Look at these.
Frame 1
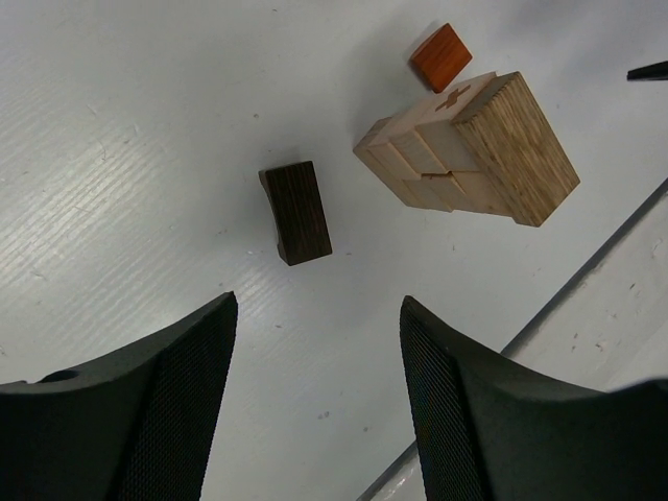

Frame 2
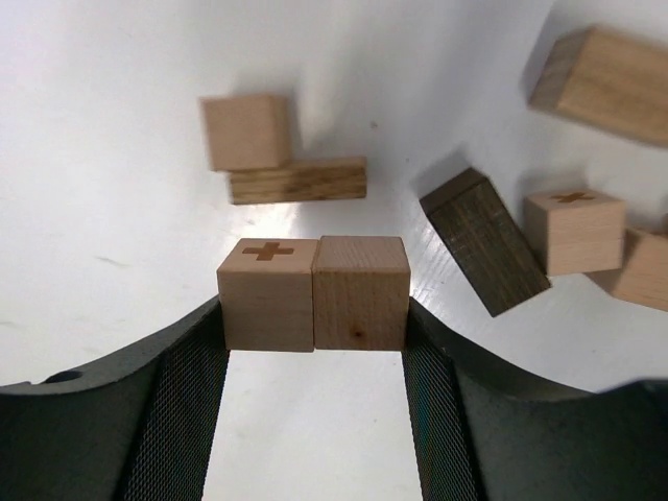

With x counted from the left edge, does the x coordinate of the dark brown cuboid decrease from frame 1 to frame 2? no
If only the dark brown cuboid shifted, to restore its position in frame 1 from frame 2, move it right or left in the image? left
